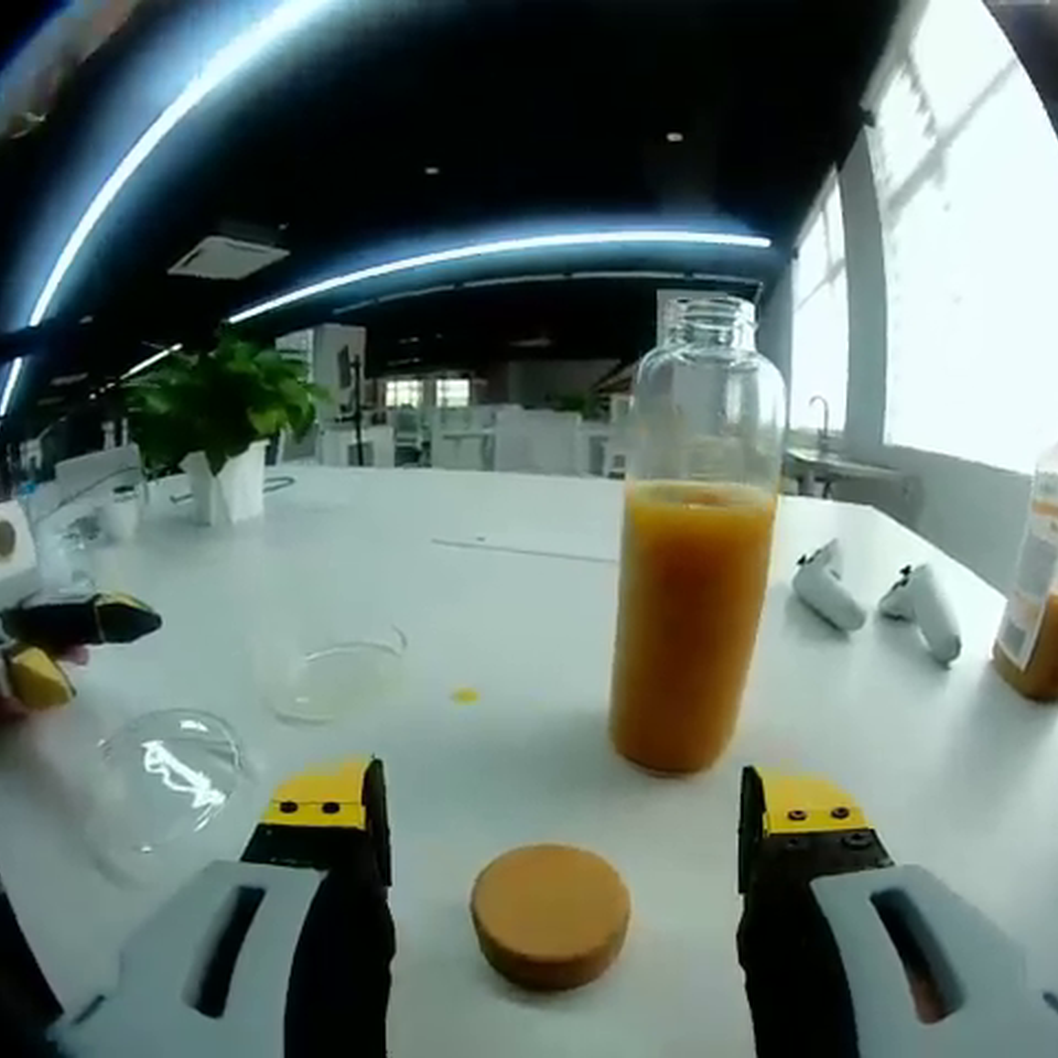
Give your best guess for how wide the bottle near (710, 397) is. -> 0.058 m.
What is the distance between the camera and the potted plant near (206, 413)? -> 0.513 m.
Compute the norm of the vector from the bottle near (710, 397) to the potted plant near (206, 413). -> 0.710 m.
